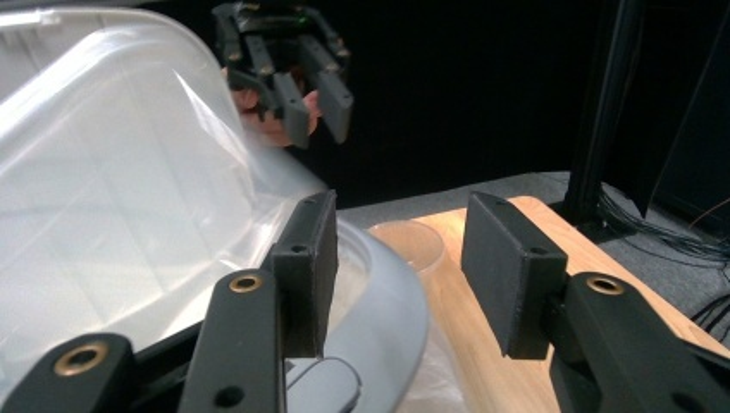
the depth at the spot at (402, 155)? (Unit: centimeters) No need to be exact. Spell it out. one hundred thirty-nine centimetres
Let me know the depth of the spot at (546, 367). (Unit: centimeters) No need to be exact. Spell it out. thirty-nine centimetres
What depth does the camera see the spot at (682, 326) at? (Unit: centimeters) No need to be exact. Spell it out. forty-one centimetres
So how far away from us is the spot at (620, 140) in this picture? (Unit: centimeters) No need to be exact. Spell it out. one hundred thirty-nine centimetres
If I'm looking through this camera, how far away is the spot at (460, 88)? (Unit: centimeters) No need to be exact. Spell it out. one hundred thirty centimetres
